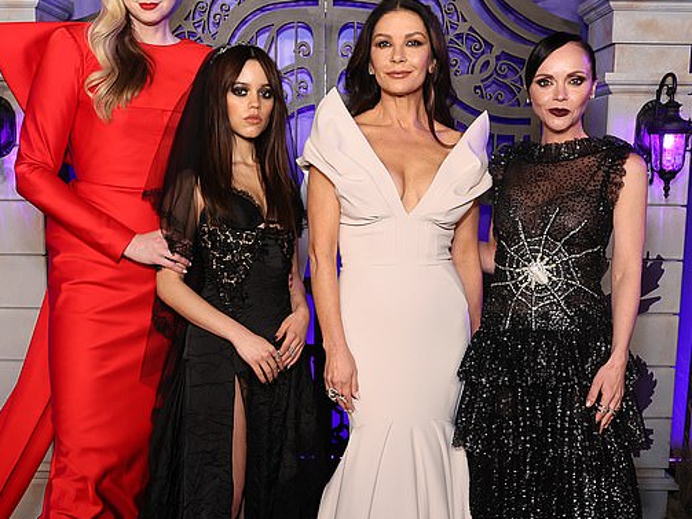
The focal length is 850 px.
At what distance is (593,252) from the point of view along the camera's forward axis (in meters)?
2.23

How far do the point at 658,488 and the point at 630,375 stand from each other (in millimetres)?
1946

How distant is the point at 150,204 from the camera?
251 cm

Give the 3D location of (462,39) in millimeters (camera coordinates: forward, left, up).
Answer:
(4077, -548, 1029)

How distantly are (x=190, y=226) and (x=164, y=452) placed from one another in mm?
635

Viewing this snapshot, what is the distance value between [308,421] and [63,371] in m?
0.74

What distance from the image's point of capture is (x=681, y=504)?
13.0 ft

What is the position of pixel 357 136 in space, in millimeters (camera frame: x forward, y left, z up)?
(2275, -29, 322)

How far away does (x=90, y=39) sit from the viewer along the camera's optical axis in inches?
100

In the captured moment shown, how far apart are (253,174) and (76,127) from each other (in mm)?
564

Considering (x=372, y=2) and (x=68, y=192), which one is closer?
(x=68, y=192)

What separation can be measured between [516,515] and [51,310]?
1.48 metres

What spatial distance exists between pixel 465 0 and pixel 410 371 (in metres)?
2.32

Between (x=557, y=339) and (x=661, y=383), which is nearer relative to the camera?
(x=557, y=339)

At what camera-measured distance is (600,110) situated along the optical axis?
12.6 ft

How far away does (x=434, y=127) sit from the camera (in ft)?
8.11

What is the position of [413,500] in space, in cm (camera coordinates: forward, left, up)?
(219, -18, -63)

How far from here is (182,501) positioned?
231 centimetres

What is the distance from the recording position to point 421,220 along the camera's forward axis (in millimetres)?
2273

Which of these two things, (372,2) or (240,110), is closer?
(240,110)

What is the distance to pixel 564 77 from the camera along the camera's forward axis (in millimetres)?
2202
